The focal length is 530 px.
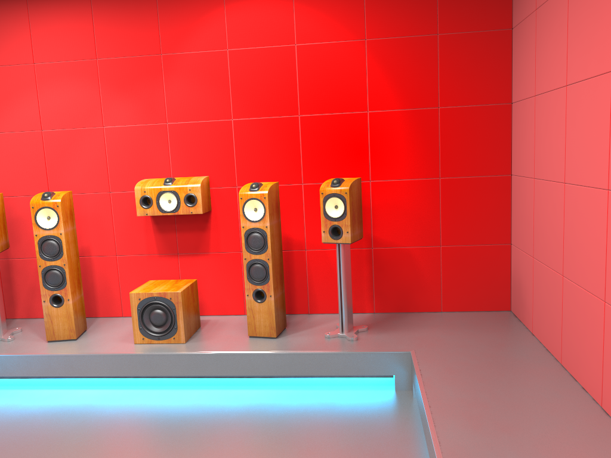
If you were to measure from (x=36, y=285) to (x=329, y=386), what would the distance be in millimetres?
2557

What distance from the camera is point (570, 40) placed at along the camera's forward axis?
264cm

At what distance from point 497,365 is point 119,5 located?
11.6 feet

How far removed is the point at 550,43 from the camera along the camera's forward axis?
2920 mm

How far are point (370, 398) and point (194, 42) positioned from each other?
2.75 m

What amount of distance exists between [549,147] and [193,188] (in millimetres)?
2329

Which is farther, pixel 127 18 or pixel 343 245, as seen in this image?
pixel 127 18

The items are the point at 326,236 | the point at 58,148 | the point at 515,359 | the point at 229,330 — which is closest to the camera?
the point at 515,359

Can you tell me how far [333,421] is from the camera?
9.60ft

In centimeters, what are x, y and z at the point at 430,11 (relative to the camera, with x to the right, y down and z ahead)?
(87, -151, 366)

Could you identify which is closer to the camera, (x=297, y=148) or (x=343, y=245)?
(x=343, y=245)

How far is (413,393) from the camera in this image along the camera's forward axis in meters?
3.15

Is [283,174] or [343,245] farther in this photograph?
[283,174]

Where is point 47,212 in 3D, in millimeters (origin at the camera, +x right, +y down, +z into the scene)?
(-1758, -112, 3605)

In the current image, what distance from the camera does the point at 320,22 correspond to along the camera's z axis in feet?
12.3

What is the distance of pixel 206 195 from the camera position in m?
3.90

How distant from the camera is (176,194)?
3.80 meters

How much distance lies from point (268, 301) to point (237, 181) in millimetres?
989

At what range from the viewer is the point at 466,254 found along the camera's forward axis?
388cm

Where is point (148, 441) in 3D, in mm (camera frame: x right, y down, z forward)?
(-833, 1128, 2815)

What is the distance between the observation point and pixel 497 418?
238 centimetres

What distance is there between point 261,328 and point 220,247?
806mm

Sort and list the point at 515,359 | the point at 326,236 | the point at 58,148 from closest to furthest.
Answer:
the point at 515,359, the point at 326,236, the point at 58,148
